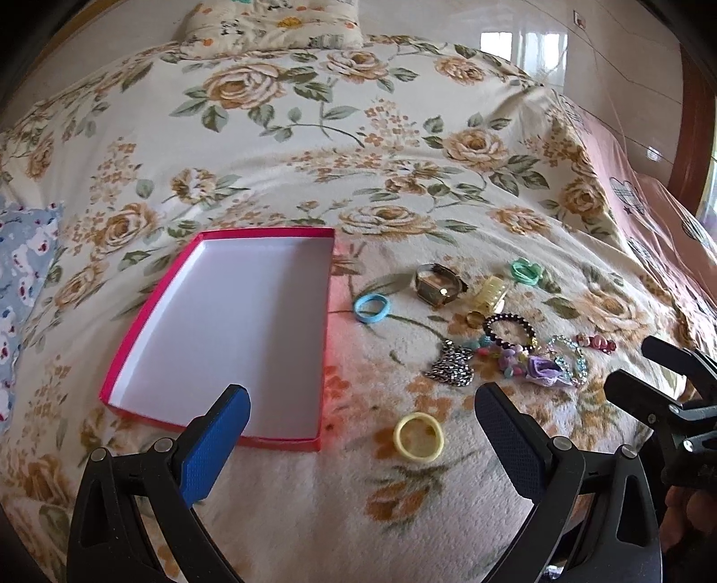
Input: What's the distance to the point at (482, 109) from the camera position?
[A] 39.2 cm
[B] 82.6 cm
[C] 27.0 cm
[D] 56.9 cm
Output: D
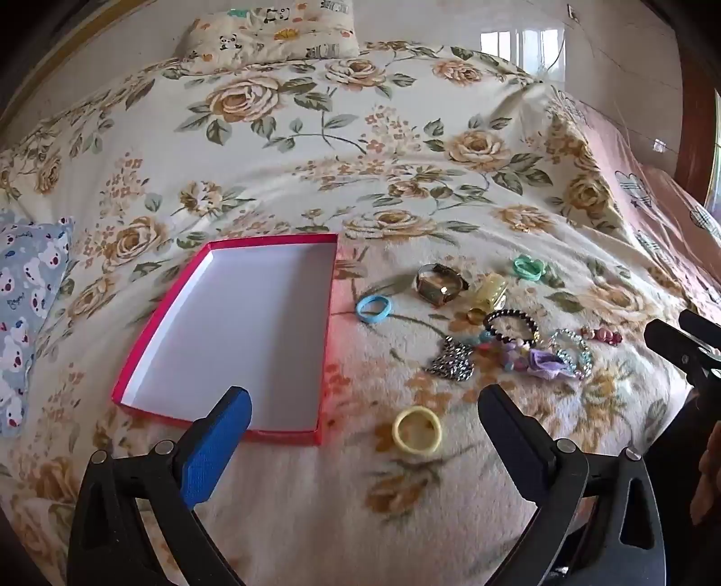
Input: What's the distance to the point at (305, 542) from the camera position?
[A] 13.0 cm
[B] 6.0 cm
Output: A
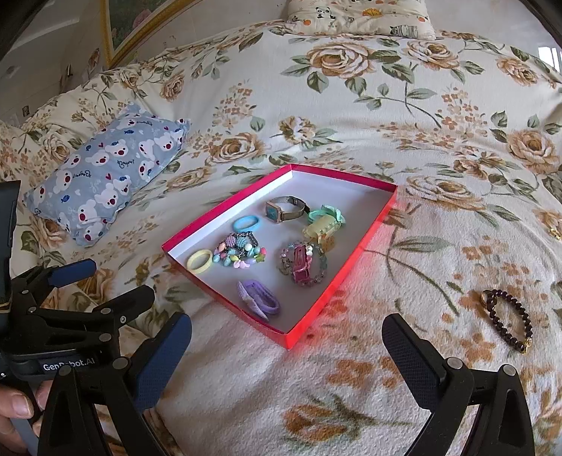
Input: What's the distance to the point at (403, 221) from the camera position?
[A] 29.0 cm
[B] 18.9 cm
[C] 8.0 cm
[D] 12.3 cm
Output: A
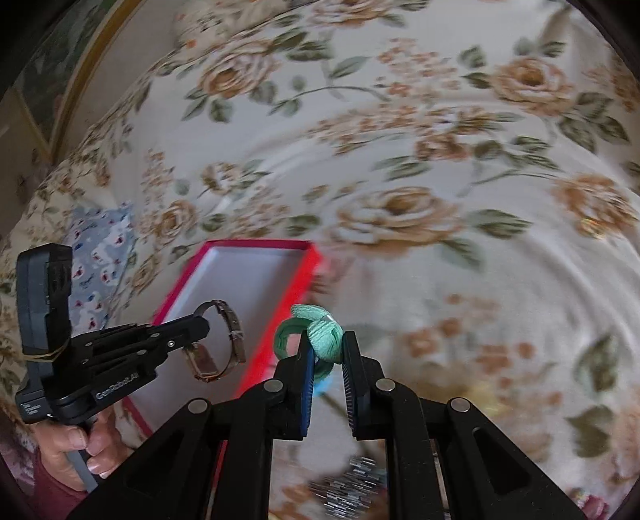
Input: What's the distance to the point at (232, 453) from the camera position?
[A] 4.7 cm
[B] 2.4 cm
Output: A
